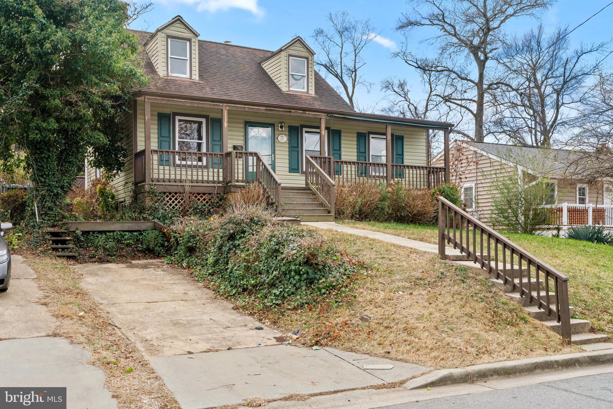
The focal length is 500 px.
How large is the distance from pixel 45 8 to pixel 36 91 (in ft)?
6.86

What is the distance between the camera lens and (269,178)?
14.7m

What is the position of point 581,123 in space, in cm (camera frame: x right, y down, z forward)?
(1067, -316, 1956)

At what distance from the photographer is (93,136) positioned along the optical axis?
45.6 ft

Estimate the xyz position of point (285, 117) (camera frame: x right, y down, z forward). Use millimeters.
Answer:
(-793, -3269, 18922)

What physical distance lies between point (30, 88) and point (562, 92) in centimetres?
3176

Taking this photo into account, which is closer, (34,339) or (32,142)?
(34,339)

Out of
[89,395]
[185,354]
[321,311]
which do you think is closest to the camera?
[89,395]

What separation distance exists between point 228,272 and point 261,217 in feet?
5.25

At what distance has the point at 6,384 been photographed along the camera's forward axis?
464cm

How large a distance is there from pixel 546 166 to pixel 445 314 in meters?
19.5

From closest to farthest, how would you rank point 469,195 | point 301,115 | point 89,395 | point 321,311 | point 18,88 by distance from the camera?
point 89,395 → point 321,311 → point 18,88 → point 301,115 → point 469,195

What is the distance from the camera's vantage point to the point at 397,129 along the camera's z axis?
21.2m

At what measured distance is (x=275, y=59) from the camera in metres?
20.1

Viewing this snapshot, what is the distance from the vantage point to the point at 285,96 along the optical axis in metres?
19.3

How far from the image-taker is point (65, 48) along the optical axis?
12414 mm

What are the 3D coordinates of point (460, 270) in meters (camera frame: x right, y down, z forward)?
(2.74, 1.17, 8.95)

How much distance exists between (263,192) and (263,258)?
18.8ft

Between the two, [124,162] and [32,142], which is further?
[124,162]

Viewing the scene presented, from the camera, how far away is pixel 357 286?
8.13m

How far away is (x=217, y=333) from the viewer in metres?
6.90

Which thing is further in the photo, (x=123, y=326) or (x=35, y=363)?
(x=123, y=326)

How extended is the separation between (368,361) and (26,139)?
11.3 metres
